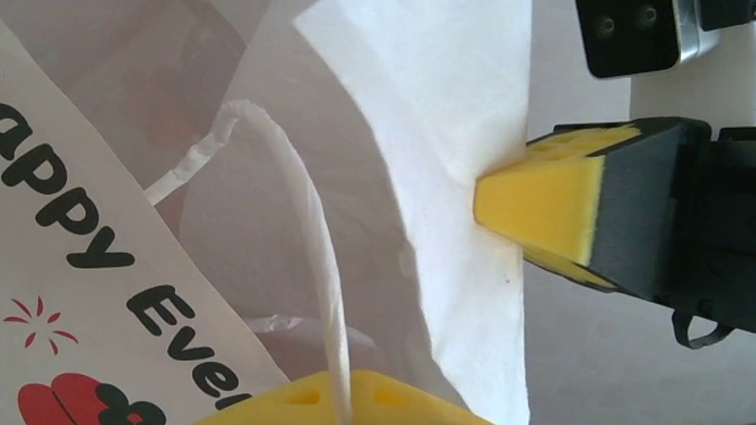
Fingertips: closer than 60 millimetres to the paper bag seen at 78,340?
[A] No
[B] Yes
[A] No
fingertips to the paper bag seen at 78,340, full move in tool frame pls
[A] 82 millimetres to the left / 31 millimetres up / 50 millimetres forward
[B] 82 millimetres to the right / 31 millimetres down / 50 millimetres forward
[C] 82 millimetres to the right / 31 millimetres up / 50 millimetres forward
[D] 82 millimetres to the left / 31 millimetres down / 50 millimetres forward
[D] 82 millimetres to the left / 31 millimetres down / 50 millimetres forward
